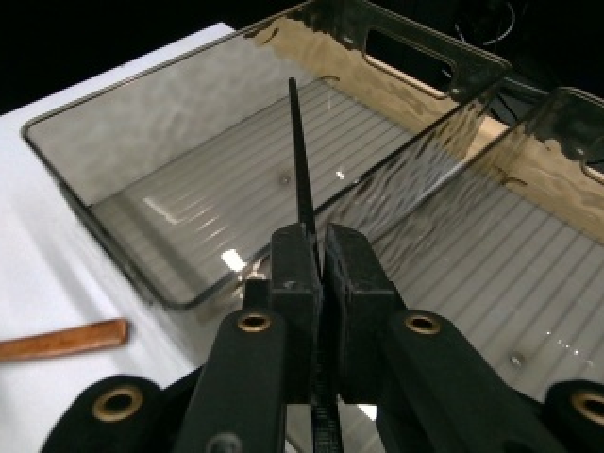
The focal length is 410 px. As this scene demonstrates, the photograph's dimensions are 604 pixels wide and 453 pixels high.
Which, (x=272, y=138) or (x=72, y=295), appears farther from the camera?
(x=272, y=138)

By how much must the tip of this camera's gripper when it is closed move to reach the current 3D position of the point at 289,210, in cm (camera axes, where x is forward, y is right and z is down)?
(17.1, -1.0, -1.8)

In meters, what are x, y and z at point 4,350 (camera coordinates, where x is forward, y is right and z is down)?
(0.207, -0.159, 0.066)

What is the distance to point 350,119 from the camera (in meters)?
0.346

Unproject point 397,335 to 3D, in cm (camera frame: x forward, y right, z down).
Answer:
(6.7, 1.5, 1.8)

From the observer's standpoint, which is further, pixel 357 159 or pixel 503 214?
pixel 357 159

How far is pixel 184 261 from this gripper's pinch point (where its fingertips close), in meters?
0.161

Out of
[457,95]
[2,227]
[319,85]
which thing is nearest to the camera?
[2,227]

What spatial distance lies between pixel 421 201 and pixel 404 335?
0.137 m

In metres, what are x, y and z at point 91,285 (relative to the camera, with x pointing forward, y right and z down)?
(0.241, -0.128, 0.036)

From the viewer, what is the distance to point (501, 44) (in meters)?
1.349

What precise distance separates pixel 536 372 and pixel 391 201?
120 mm

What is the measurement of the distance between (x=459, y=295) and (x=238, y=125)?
209mm

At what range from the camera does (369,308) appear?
0.074 metres

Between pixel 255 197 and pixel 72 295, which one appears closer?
pixel 72 295

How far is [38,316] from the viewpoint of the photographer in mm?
227

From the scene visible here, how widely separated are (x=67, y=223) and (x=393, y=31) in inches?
10.89

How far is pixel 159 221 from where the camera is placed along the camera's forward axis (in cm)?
27.3

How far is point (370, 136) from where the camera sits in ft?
1.096

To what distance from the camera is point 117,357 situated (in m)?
0.216

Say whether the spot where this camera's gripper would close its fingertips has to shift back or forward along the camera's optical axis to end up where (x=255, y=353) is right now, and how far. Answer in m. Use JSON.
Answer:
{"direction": "back", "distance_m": 0.052}

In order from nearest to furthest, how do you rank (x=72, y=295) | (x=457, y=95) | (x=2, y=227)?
(x=72, y=295)
(x=2, y=227)
(x=457, y=95)

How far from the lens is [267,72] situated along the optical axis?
0.330 m

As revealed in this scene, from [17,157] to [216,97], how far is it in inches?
6.46

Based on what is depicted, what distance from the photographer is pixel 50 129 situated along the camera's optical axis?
8.87 inches

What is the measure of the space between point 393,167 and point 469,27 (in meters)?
1.377

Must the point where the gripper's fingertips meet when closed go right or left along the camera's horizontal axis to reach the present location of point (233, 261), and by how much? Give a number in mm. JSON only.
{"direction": "left", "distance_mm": 44}
